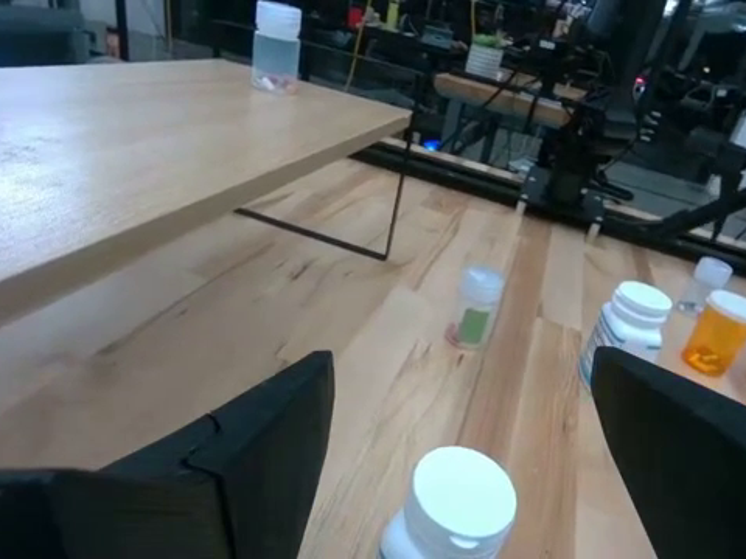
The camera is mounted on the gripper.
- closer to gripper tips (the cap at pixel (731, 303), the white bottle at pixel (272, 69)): the white bottle
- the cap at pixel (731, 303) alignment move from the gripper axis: 26.0 cm to the right, 10.6 cm down
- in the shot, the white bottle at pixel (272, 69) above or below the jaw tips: above
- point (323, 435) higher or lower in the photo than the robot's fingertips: lower
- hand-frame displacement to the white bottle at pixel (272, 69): 12.2 cm to the left, 8.1 cm up, 32.2 cm forward
